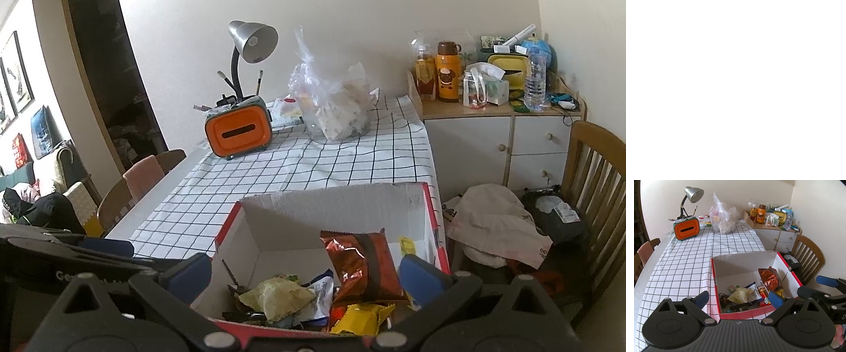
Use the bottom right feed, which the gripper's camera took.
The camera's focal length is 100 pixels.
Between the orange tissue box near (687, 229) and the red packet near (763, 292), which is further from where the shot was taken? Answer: orange tissue box
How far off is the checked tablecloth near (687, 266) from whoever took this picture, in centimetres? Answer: 45.1
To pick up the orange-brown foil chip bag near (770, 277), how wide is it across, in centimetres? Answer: 5.9
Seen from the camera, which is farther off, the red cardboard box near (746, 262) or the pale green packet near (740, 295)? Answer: red cardboard box
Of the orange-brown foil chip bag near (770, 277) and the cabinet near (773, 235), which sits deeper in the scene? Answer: cabinet
